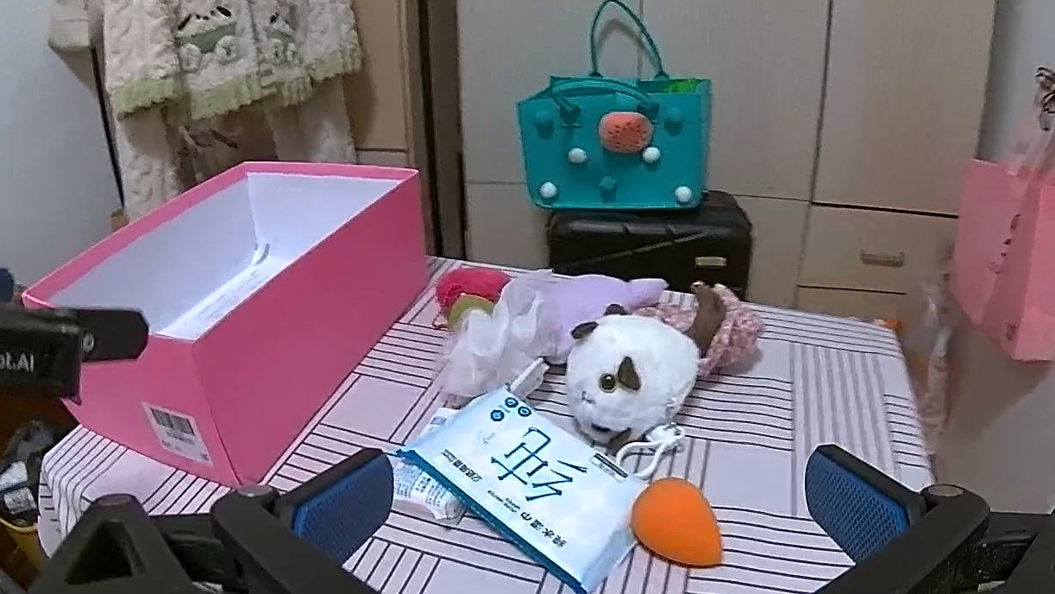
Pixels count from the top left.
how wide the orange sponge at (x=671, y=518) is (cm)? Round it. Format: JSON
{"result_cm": 4}
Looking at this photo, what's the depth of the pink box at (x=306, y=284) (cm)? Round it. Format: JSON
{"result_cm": 38}
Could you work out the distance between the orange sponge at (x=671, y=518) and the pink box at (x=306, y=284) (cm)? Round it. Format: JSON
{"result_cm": 26}
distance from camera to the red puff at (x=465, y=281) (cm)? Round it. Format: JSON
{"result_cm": 50}
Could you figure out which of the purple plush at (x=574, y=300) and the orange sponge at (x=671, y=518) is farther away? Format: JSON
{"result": "purple plush"}
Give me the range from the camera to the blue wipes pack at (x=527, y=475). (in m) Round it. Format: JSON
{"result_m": 0.33}
